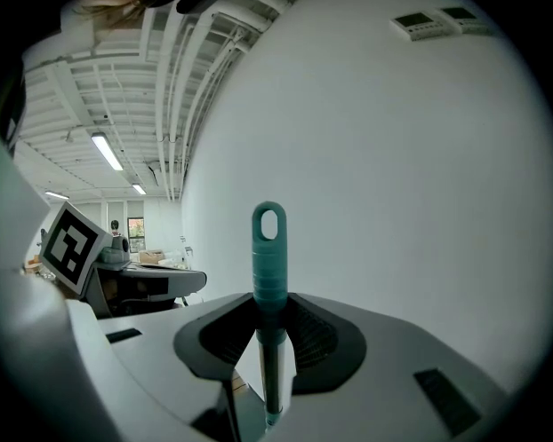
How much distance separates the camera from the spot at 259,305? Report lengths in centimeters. 8.7
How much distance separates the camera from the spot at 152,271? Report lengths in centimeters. 9.7
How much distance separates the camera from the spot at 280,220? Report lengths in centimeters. 8.8
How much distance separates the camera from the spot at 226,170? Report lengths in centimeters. 60.1
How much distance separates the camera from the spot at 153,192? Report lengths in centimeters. 308.4
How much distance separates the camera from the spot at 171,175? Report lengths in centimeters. 211.6
